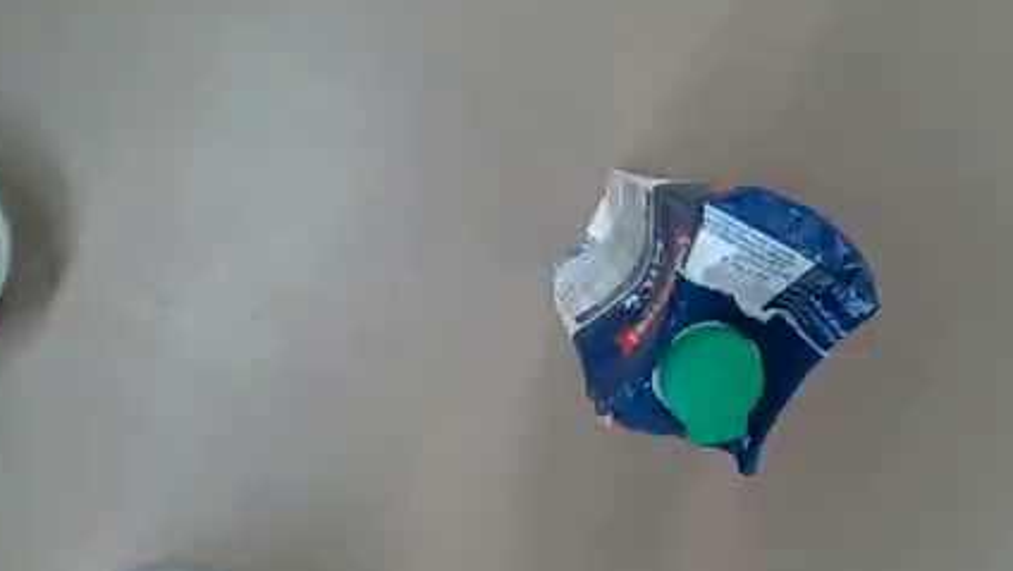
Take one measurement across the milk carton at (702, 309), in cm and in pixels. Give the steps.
Actual size: about 8.6 cm
Edge pixels: (632, 428), (773, 192)
Apparent size = sqrt((773 - 632)^2 + (428 - 192)^2) = 275 px
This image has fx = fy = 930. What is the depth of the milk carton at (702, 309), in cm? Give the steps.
Depth = focal length * actual size / apparent size = 930 * 8.6 / 275 = 29.1 cm
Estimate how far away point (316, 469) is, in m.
0.463
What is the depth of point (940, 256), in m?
0.480
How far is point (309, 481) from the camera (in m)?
0.463
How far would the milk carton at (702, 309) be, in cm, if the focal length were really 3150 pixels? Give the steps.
Depth = focal length * actual size / apparent size = 3150 * 8.6 / 275 = 98.5 cm
